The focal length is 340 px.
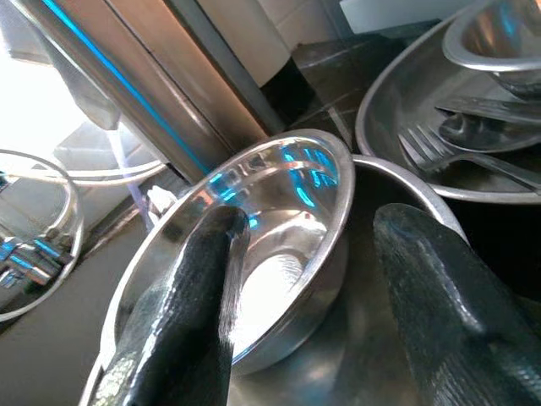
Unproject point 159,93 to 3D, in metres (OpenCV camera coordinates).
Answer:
(-0.086, -0.079, 0.256)

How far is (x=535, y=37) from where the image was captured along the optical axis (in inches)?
6.25

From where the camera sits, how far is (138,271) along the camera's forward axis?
19.0cm

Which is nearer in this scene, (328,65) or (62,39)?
(62,39)

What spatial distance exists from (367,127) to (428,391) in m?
0.146

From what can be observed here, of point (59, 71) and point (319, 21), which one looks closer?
point (59, 71)

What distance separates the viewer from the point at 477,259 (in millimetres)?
64

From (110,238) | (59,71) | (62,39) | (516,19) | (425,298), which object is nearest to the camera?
(425,298)

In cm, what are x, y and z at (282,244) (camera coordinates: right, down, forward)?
(0.6, 2.6, 18.6)

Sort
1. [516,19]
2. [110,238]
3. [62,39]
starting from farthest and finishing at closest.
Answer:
[110,238] → [62,39] → [516,19]

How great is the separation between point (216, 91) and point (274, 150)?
10.6cm

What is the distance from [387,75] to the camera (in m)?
0.209

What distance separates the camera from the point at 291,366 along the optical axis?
5.59 inches

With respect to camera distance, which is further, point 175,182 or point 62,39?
point 175,182

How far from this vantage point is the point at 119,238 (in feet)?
1.364

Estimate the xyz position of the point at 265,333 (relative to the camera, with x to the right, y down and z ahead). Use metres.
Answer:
(-0.002, 0.045, 0.112)

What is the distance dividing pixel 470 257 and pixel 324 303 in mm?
86

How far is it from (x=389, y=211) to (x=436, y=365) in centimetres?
3.8

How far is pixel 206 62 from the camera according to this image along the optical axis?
0.257 metres

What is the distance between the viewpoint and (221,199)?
210 millimetres

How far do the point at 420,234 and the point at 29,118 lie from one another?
1.781 ft

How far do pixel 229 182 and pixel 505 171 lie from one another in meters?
0.140

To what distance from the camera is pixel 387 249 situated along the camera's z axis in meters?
0.082
